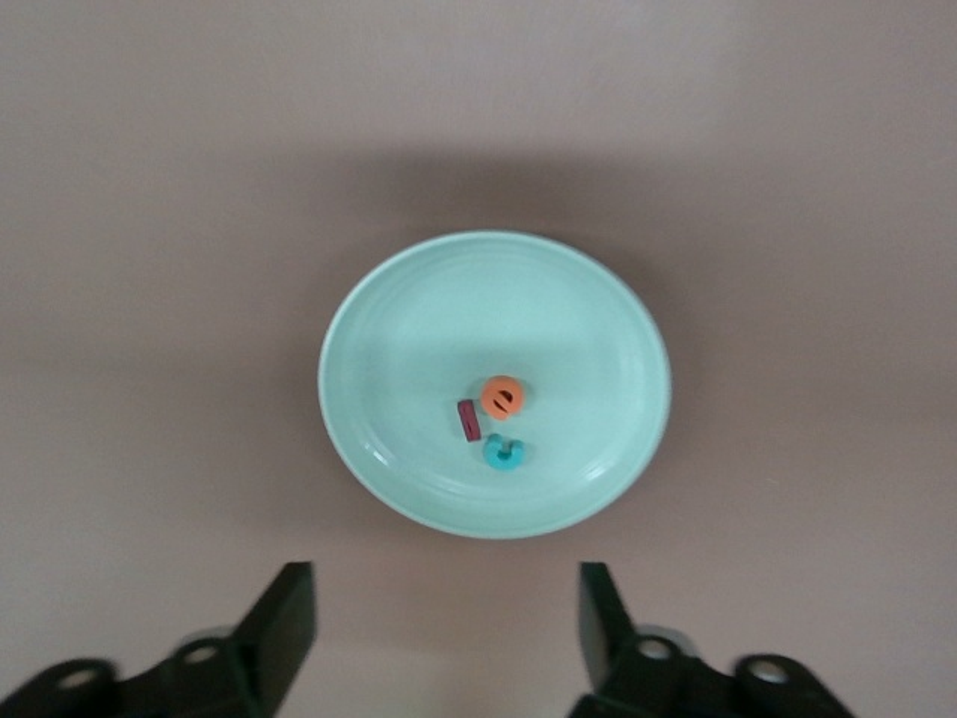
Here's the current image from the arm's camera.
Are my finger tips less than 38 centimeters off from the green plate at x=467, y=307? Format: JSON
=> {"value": true}
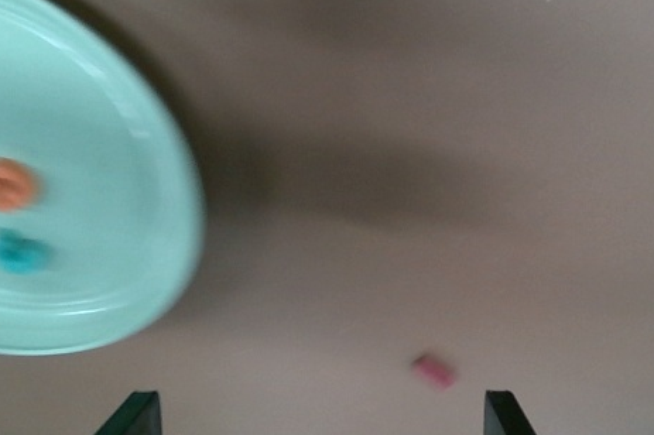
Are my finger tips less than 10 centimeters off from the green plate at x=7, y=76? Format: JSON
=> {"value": false}
